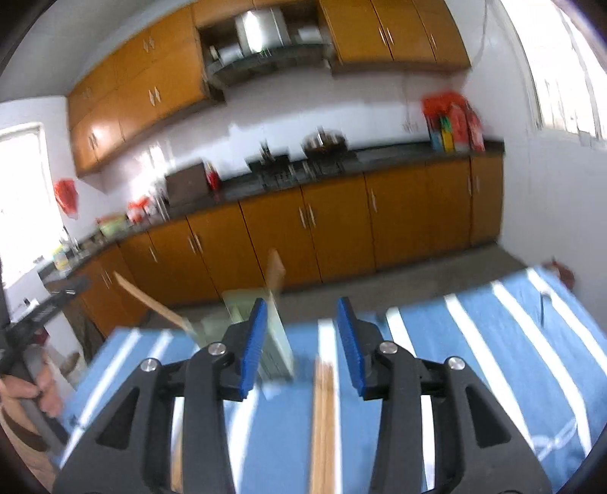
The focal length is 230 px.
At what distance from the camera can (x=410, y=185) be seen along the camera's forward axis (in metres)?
1.294

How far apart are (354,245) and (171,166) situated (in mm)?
1708

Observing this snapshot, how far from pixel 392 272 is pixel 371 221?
1.439 ft

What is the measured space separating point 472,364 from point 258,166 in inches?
59.63

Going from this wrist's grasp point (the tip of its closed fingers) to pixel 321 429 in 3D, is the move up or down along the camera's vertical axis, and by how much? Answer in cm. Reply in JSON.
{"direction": "down", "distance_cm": 20.7}

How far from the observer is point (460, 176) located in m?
1.248

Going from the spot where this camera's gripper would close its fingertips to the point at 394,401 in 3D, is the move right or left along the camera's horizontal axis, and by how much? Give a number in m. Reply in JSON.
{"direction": "right", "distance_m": 0.026}

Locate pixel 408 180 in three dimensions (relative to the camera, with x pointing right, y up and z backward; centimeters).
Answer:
(64.6, 41.0, -128.1)

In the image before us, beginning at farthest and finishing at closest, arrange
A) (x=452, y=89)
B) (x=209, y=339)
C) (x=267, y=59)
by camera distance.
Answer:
1. (x=452, y=89)
2. (x=267, y=59)
3. (x=209, y=339)

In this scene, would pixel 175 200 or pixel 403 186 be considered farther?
pixel 175 200

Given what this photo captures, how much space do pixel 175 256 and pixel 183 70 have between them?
136.1 cm

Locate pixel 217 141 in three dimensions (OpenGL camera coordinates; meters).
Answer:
(-0.702, 0.883, -1.706)

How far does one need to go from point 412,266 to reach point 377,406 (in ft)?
4.900

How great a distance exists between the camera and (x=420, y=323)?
379mm

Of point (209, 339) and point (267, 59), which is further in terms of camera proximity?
point (267, 59)

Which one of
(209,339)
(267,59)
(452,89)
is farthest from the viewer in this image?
(452,89)

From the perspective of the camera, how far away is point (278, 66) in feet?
4.265

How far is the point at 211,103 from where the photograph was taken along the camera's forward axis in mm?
1417

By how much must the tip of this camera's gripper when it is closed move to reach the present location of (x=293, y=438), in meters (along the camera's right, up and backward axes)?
(-0.013, -0.224, -0.110)

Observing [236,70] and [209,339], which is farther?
[236,70]

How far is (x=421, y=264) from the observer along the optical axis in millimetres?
1566

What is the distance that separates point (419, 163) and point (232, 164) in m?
1.425

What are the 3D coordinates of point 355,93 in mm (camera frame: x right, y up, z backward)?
(426, 1238, -1543)

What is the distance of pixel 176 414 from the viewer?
0.282 meters

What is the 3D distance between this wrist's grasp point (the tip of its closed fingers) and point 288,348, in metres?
0.251

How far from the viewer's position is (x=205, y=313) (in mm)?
1620

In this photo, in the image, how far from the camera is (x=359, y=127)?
65.31 inches
